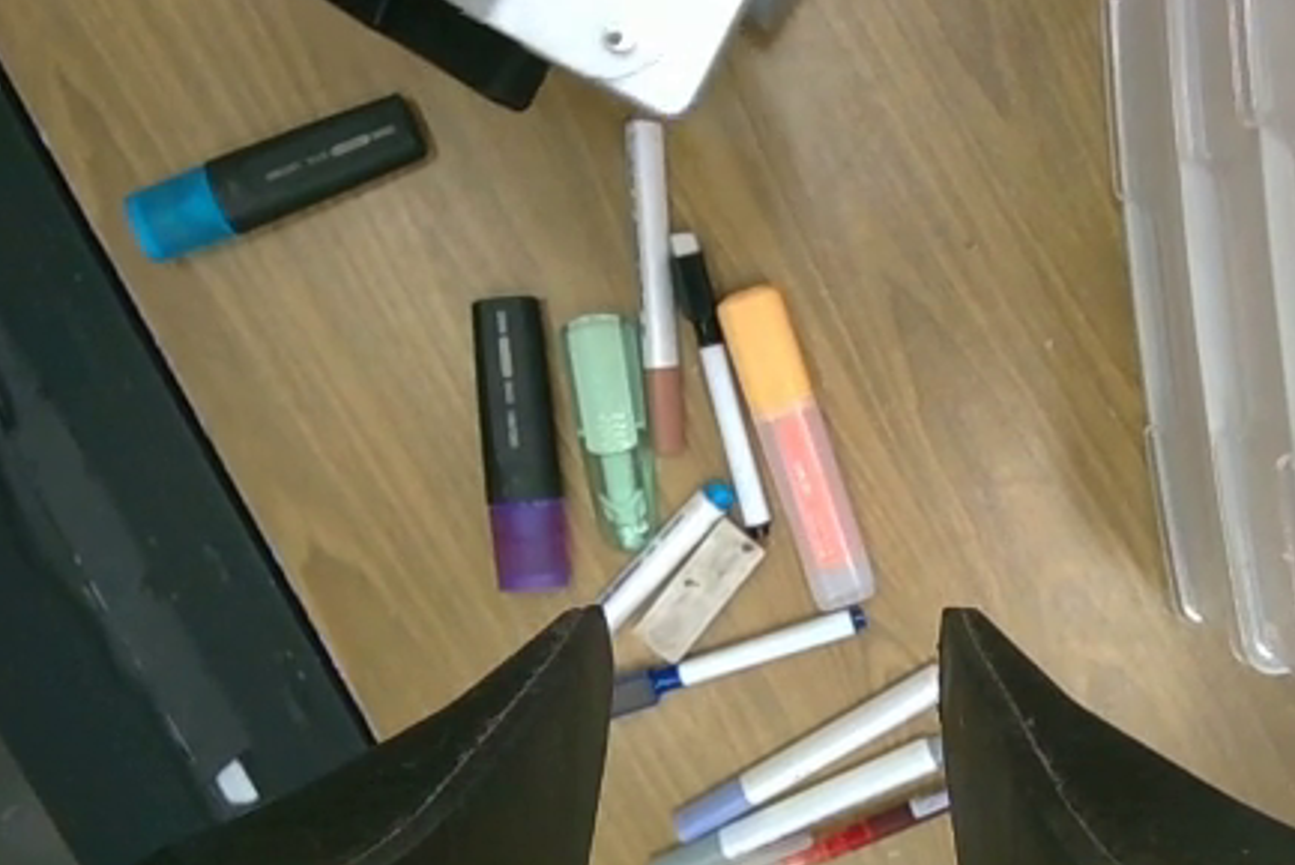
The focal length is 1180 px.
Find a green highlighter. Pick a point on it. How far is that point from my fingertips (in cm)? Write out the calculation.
Where the fingertips would meet: pixel (770, 634), depth ≈ 14.9 cm
Green highlighter: pixel (602, 339), depth ≈ 41.6 cm
Forward = object depth − fingertip depth = 41.6 − 14.9 = 26.7 cm
Right of the fingertips ≈ -7.0 cm
Down from the fingertips ≈ -6.9 cm
Straight-line distance = √(forward² + right² + down²) = √(26.7² + (-7.0)² + (-6.9)²) = 28.5 cm
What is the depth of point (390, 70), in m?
0.420
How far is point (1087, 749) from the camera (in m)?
0.096
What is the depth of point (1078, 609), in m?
0.439
